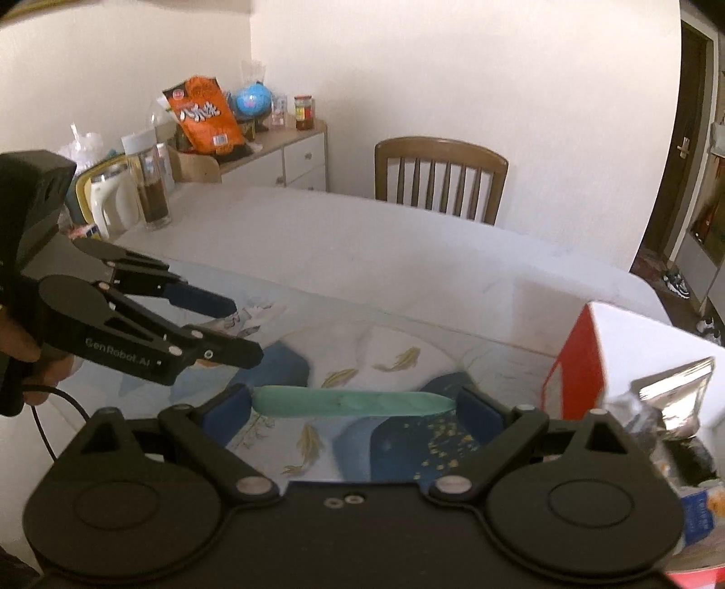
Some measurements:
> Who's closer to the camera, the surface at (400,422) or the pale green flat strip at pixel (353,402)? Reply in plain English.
It's the pale green flat strip at pixel (353,402).
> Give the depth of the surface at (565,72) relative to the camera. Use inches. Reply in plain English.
Roughly 28 inches.
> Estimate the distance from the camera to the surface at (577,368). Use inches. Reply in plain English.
I'd estimate 9 inches.
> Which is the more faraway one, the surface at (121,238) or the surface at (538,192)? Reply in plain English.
That's the surface at (538,192).
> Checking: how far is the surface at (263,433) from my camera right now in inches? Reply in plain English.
The camera is 10 inches from the surface at (263,433).
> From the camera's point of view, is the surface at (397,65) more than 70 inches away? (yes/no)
No
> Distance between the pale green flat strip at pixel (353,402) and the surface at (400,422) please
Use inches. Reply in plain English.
The distance is about 6 inches.
